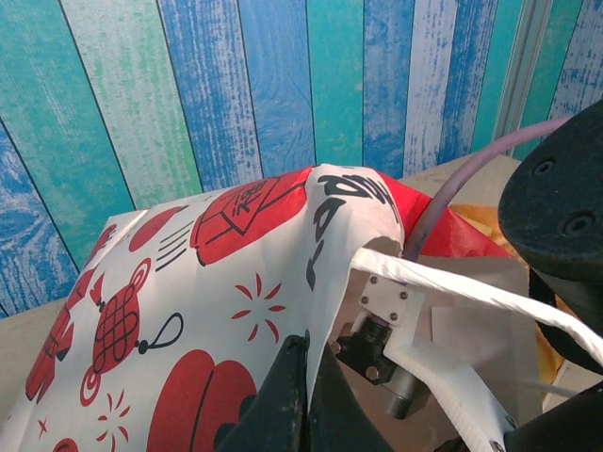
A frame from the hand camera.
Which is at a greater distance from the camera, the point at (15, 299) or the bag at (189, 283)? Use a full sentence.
Ranking the point at (15, 299) and the bag at (189, 283) by depth, the farther comes out as the point at (15, 299).
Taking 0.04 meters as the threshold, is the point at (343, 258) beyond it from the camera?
yes
